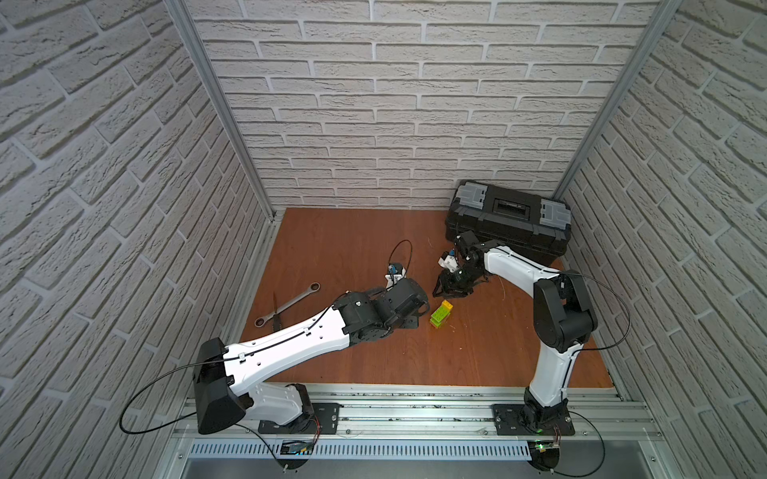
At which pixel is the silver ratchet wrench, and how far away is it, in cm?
(265, 318), 92.9 cm
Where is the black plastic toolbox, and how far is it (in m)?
(479, 214), 0.998 m
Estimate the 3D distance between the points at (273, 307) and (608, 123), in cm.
122.9
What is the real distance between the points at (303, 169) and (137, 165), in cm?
54.6
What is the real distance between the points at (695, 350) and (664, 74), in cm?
66.6
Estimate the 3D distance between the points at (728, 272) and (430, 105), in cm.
81.4
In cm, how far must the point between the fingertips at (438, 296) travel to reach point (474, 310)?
14.1
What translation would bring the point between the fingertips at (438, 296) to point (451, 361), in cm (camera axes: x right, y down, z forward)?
2.9, 17.9, -6.7
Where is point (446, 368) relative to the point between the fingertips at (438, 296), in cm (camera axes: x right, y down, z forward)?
1.1, 19.5, -8.0
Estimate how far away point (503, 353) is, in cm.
87.6
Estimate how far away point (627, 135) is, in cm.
84.0
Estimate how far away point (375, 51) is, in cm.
79.2
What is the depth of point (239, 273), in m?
1.034
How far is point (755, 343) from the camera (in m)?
0.539
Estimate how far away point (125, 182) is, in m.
0.579
